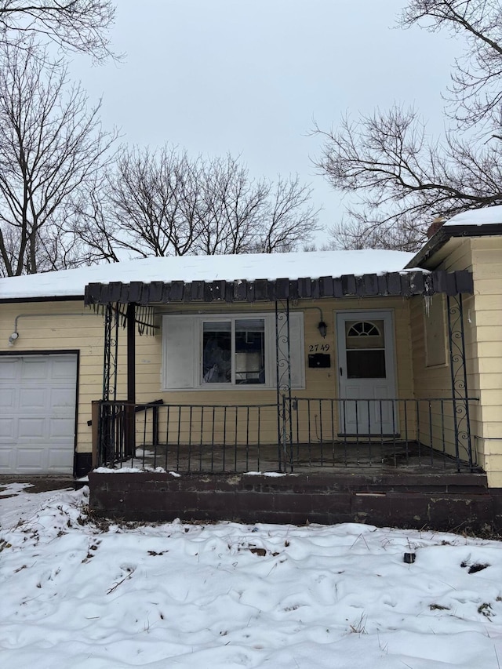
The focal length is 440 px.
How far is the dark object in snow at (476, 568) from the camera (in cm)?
358.4
